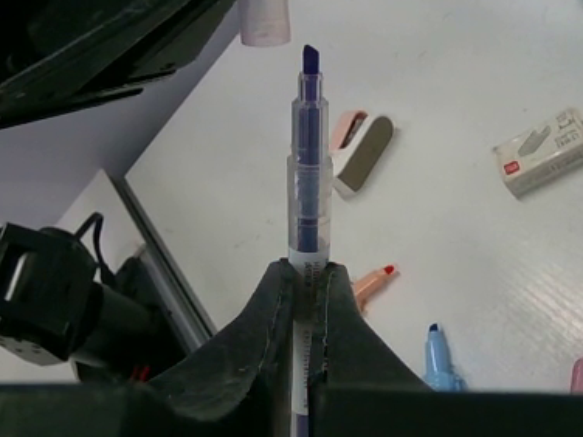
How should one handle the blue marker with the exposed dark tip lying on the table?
Grasp its barrel and avoid the tip.

Is the distance from the camera to the surface at (568,237) greater than the distance to the surface at (287,37)? Return JSON.
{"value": true}

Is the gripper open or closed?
The gripper is closed around an object.

Could you check if the surface at (13,282) is closer to the camera than 57 cm? Return JSON.
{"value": true}

If you measured straight from the surface at (562,338) to the spot at (312,166) with a ruler, what would you get? Answer in cm. Return JSON.
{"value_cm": 22.8}

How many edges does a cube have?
Twelve edges.

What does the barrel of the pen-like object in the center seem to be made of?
It seems to be made of plastic.

